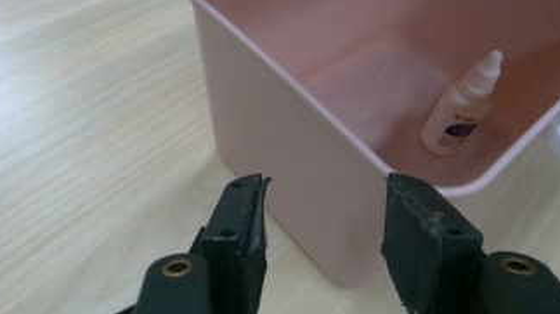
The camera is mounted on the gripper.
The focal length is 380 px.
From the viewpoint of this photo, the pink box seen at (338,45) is 322 millimeters away.
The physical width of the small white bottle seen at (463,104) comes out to 29 millimeters.
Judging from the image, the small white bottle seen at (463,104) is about 81 millimeters long.
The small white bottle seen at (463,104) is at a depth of 246 millimeters.
